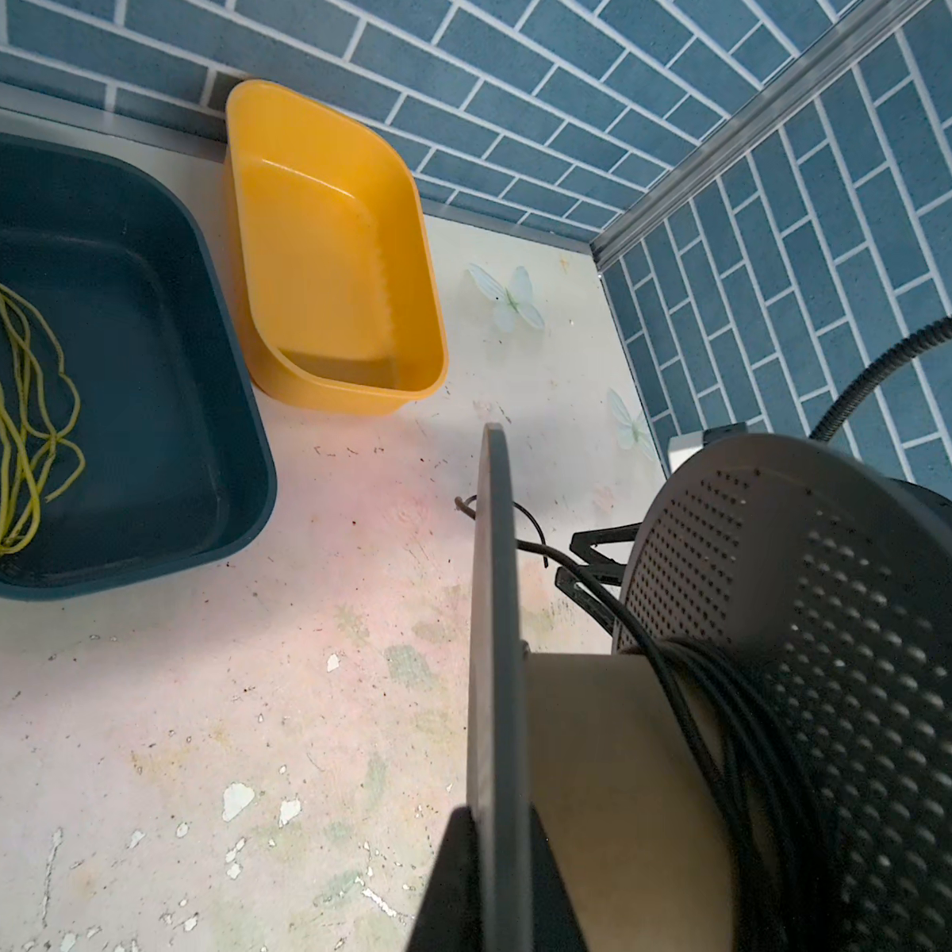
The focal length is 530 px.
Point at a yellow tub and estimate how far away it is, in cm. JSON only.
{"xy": [343, 339], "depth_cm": 47.8}
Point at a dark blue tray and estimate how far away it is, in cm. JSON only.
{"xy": [68, 226], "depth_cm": 35.0}
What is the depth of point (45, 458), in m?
0.32
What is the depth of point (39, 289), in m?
0.34
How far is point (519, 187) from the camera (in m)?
0.66
